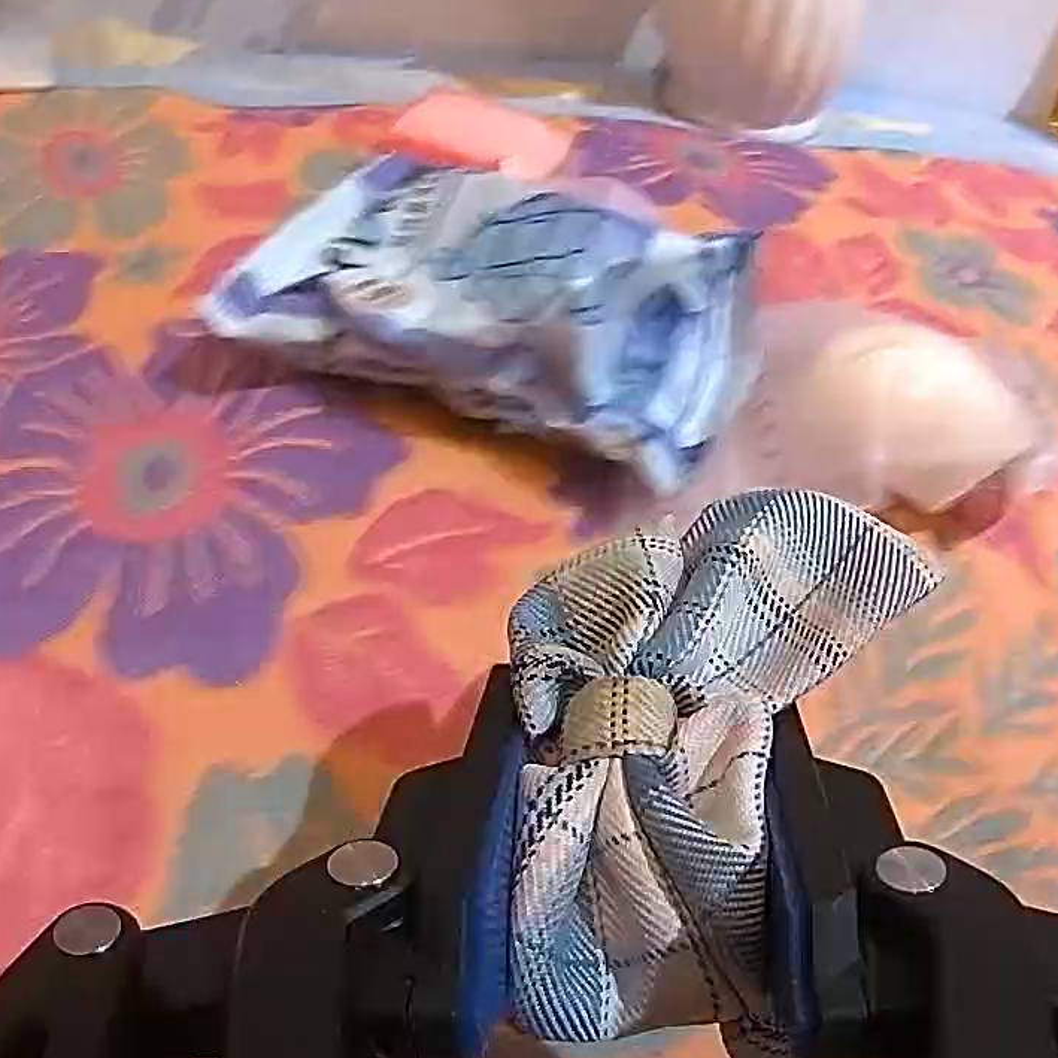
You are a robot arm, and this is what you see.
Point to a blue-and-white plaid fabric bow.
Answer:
x=696, y=640
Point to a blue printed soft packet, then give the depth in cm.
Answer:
x=494, y=312, 20.0 cm
